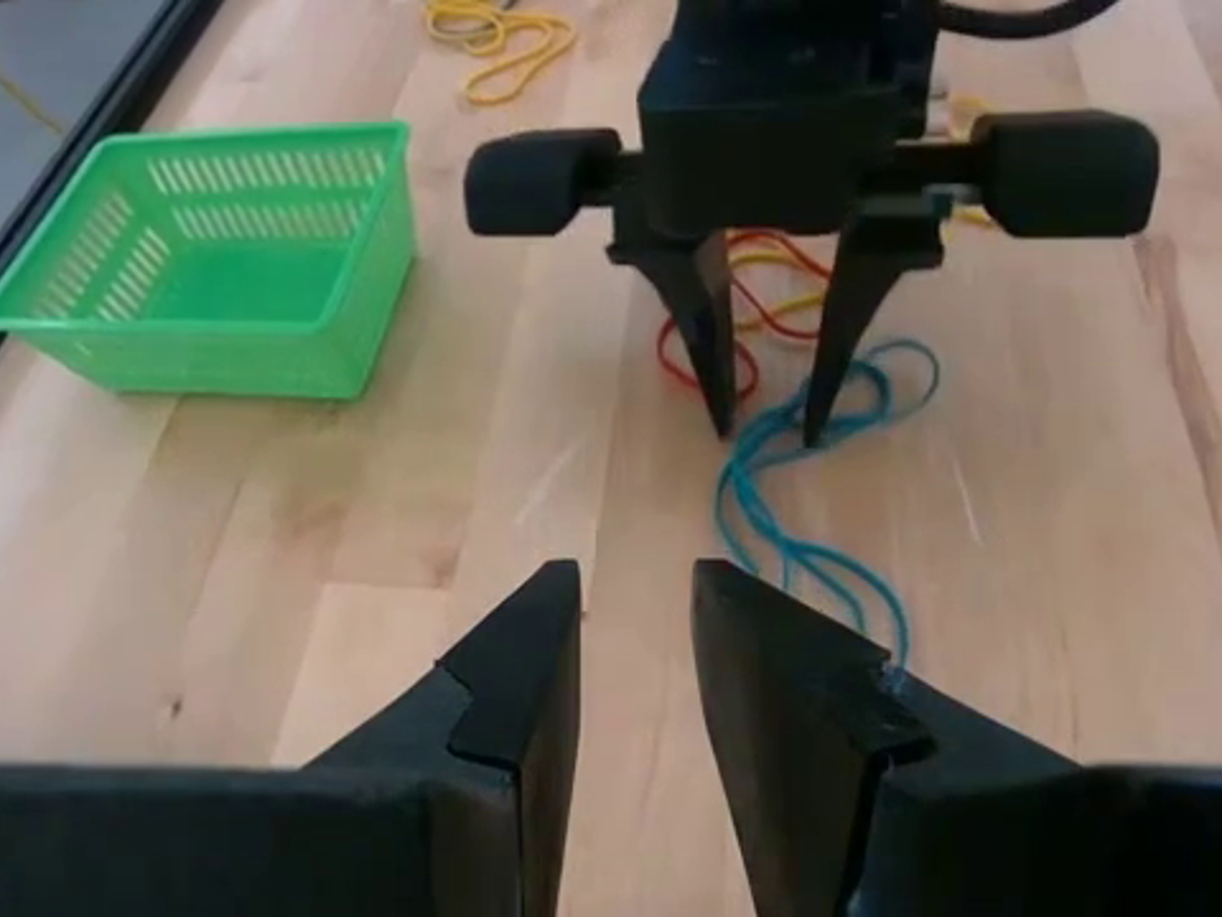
Let's figure out how wide the green basket is. Answer in mm. Use a full sentence.
To fit around the green basket, the fingers should spread 157 millimeters.
